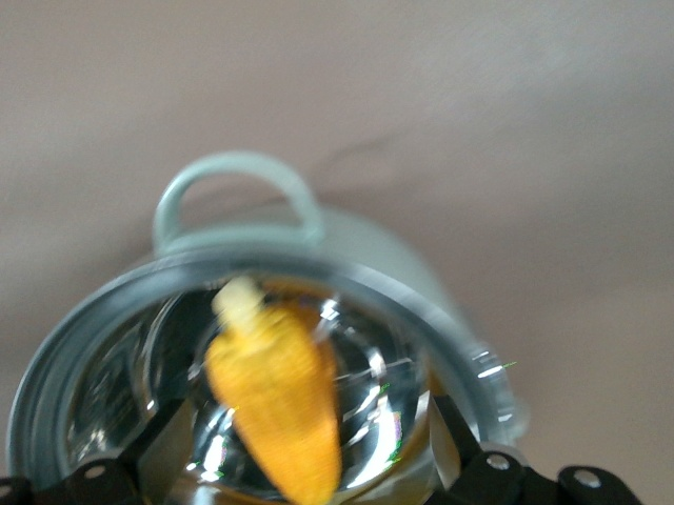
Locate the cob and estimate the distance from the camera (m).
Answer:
(305,453), 0.203 m

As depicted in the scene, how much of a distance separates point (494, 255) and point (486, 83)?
0.12 m

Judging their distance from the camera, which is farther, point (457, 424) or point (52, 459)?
point (52, 459)

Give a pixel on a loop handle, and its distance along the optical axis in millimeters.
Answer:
(238, 163), 289 millimeters

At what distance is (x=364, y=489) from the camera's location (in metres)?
0.25

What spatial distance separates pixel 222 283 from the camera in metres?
0.19

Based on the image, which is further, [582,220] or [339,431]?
[582,220]

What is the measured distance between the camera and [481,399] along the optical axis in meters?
0.19

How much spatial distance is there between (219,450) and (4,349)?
21.1 centimetres

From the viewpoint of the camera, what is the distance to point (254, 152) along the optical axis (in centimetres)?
28.7

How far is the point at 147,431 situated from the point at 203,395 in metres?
0.15

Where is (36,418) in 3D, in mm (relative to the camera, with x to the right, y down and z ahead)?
(-151, 82, 201)

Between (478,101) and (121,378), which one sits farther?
(478,101)

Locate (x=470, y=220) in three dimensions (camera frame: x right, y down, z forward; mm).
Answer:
(95, -25, 296)

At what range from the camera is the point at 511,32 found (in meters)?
0.26

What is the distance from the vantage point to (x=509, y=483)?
9.6cm

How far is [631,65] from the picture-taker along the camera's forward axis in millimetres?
267

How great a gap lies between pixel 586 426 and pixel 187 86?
40.9 centimetres

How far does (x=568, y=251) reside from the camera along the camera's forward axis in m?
0.30
